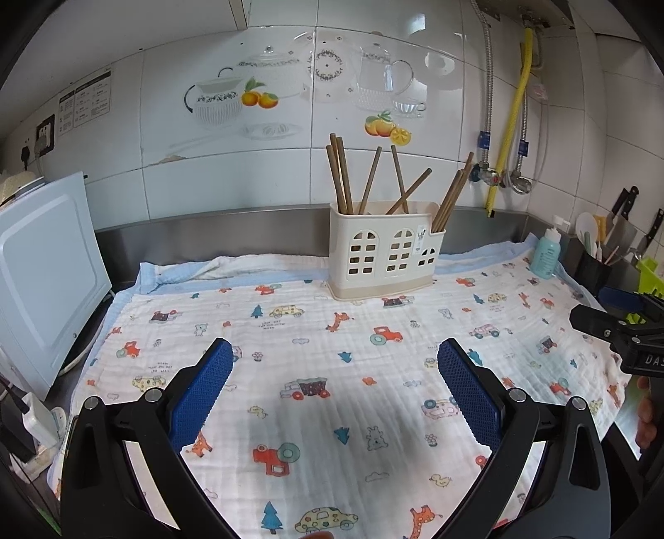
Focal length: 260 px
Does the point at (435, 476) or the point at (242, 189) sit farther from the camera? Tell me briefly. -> The point at (242, 189) is further.
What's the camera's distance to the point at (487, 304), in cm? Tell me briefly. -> Maybe 39.7 cm.
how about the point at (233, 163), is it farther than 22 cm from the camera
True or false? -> True
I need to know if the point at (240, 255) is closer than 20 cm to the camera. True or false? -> False
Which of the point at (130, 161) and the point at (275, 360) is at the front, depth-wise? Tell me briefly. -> The point at (275, 360), it seems.
